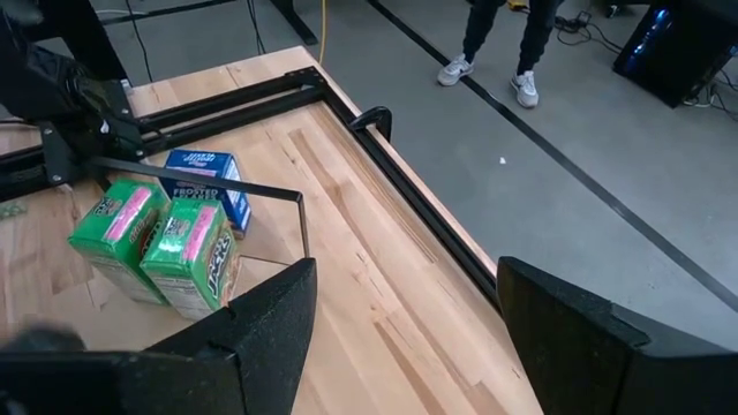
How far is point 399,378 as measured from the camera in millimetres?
415

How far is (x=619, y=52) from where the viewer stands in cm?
251.1

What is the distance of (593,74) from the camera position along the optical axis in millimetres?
2330

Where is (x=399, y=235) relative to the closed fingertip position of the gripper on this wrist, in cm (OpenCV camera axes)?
(2.2, 2.0, 41.8)

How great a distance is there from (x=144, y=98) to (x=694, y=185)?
2.270 metres

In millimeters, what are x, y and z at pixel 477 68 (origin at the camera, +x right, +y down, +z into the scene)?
(620, -849, 2283)

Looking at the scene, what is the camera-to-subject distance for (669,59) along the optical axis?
2.099 m

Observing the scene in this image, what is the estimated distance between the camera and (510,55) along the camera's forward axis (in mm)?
2398

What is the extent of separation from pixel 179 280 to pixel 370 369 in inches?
8.92

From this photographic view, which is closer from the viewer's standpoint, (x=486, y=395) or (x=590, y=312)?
(x=590, y=312)

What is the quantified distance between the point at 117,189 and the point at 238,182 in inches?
4.26

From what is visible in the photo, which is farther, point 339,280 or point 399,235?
point 399,235

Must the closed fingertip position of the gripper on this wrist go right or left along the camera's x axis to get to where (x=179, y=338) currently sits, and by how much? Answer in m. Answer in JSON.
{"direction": "left", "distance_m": 0.043}

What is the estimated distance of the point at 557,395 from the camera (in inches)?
3.05

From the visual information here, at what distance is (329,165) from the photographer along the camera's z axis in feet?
1.960

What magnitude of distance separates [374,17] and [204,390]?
9.375ft

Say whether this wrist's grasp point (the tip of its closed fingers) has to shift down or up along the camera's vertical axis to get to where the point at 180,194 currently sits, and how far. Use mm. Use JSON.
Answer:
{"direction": "up", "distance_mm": 34}

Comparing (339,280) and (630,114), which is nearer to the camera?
(339,280)

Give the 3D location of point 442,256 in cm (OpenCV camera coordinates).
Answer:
(9.0, 6.6, 51.1)

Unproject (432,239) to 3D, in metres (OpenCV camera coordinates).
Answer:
(0.080, 0.044, 0.527)

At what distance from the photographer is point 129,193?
33.1cm

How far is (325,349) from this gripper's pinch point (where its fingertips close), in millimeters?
356

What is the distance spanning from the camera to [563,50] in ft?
8.133

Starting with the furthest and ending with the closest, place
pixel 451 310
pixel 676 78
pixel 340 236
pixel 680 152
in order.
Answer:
pixel 676 78 > pixel 680 152 > pixel 340 236 > pixel 451 310

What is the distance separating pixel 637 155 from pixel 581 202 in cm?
51.7

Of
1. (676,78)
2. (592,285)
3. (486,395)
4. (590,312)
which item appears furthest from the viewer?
(676,78)

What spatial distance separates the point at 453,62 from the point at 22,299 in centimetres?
212.7
